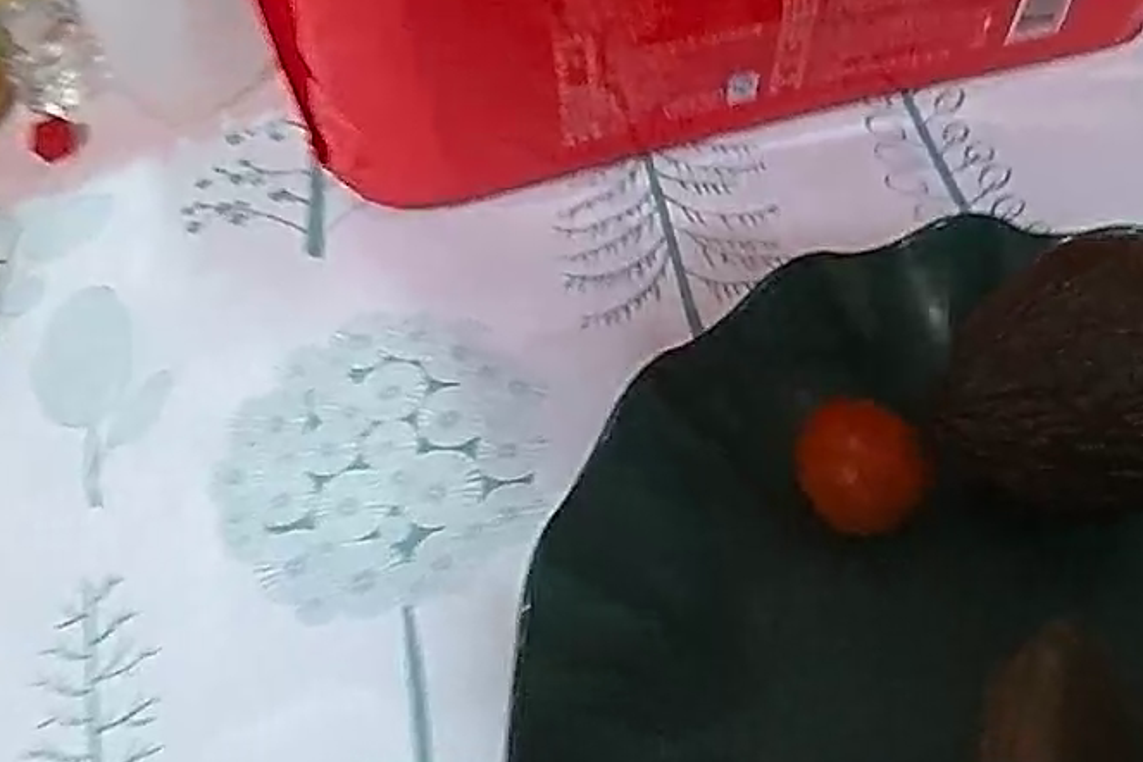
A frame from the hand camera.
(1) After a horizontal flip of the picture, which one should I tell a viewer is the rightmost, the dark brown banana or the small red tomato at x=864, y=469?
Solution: The small red tomato
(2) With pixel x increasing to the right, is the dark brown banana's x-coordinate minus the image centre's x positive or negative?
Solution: Positive
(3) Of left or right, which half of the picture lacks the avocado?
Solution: Left
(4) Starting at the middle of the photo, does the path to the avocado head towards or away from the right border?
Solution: Towards
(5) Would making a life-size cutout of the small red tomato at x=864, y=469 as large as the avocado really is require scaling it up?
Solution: Yes
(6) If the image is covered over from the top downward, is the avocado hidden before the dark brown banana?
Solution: Yes
